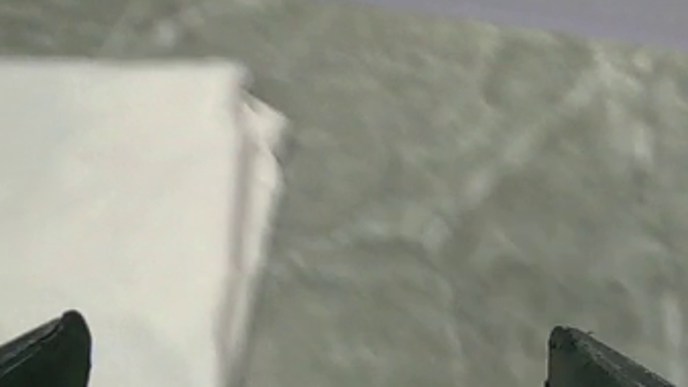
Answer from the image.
Q: fingers to the white cloth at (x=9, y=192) how far
Measure in millimeters. Answer in JSON.
A: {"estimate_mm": 346}
